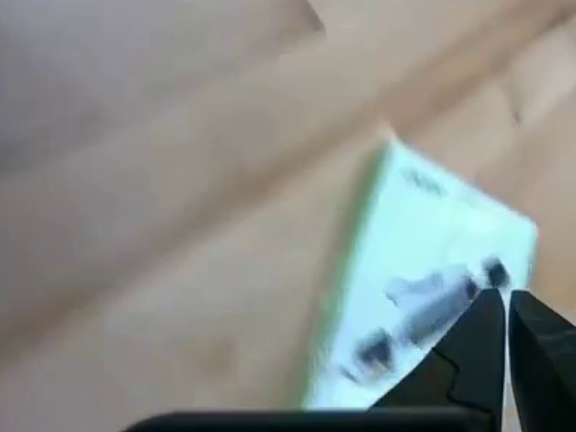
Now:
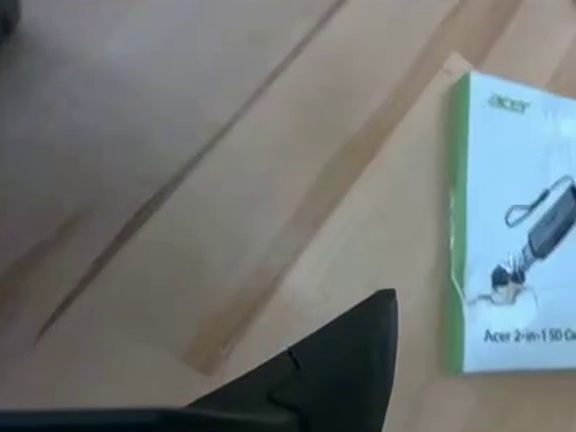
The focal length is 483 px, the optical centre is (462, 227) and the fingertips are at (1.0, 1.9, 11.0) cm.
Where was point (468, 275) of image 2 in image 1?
[331, 341]
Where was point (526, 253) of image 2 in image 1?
[400, 332]
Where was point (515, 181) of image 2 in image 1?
[410, 257]
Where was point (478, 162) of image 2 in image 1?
[376, 228]
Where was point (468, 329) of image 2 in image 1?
[314, 401]
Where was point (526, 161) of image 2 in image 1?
[426, 240]
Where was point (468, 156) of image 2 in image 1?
[367, 219]
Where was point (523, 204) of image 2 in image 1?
[408, 278]
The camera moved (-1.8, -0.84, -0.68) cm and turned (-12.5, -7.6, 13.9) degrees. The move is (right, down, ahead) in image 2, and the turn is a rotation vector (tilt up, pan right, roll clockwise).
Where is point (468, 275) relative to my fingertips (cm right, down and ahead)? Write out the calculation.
Same point in image 1: (331, 341)
Lens distortion: small
Without the rotation = (331, 341) rotated by (12.5, 7.6, -13.9) degrees = (417, 252)
Parallax in x = 417 - 468 = -51 px
Pixels from centre = 417 - 462 = -45 px
Depth = (focal length * move right - pixels from centre * move ahead) / parallax = (483 * (-1.8) - (-45) * (-0.68)) / (-51) = (-869.4 - 30.6) / (-51) = -900 / (-51) = 17.6 cm
Right of the camera = (x - centre x) * depth / focal length = (468 - 462) * 17.6 / 483 = 0.2 cm
Down from the camera = (y - centre y) * depth / focal length = (275 - 227) * 17.6 / 483 = 1.7 cm
From the fingertips = (right, down, depth) - fingertips = (0.2, 1.7, 17.6) - (1.0, 1.9, 11.0) = (-0.8, -0.2, 6.6) cm
Is that point where the fingertips would close? no
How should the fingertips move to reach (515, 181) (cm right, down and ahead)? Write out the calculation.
Same point in image 1: (410, 257)
Lens distortion: small
Without the rotation = (410, 257) rotated by (12.5, 7.6, -13.9) degrees = (470, 156)
Parallax in x = 470 - 515 = -45 px
Pixels from centre = 470 - 462 = 8 px
Depth = (focal length * move right - pixels from centre * move ahead) / parallax = (483 * (-1.8) - 8 * (-0.68)) / (-45) = (-869.4 - (-5.44)) / (-45) = -863.96 / (-45) = 19.2 cm
Right of the camera = (x - centre x) * depth / focal length = (515 - 462) * 19.2 / 483 = 2.1 cm
Down from the camera = (y - centre y) * depth / focal length = (181 - 227) * 19.2 / 483 = -1.8 cm
From the fingertips = (right, down, depth) - fingertips = (2.1, -1.8, 19.2) - (1.0, 1.9, 11.0) = (1.1, -3.7, 8.2) cm
Is that point where the fingertips would close? no
